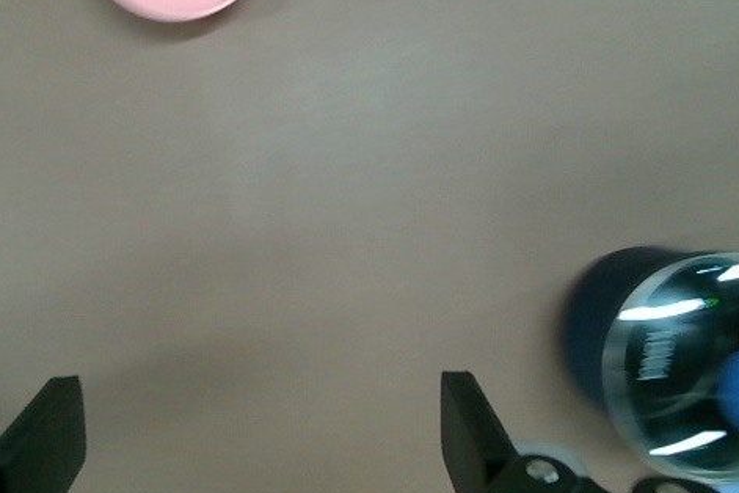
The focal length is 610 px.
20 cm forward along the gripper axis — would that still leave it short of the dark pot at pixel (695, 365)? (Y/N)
Y
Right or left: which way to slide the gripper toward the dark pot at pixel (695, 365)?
right
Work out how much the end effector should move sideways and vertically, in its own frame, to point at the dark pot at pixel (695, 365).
29.3 cm right, 11.4 cm down
